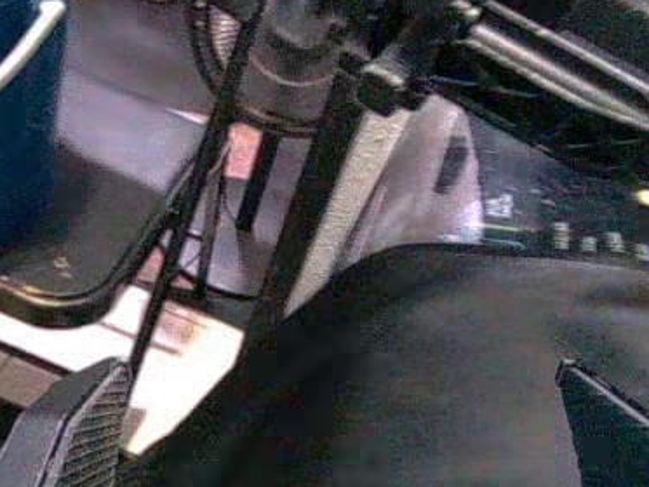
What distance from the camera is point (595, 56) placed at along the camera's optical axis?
173mm

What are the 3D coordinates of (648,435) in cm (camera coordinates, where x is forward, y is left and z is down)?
(8.8, -4.0, 2.4)

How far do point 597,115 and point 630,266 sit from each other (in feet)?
0.126

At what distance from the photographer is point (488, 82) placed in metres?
0.173

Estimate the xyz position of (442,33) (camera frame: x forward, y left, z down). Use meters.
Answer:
(0.169, -0.027, -0.048)

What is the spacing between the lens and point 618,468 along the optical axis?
0.308 feet

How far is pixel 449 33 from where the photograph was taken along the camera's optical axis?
0.168m

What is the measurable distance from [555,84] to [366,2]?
1.90 inches

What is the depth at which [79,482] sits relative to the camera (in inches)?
3.27

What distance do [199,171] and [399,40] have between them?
0.520 meters

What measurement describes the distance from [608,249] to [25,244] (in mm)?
544

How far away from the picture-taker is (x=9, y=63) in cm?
46.4

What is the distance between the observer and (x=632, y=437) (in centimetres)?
9.1

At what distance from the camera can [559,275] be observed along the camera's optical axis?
170 mm

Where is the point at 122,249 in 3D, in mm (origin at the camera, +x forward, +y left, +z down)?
(659, 192, 6)

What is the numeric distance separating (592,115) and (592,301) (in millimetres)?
44

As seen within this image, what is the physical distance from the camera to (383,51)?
17.4 centimetres
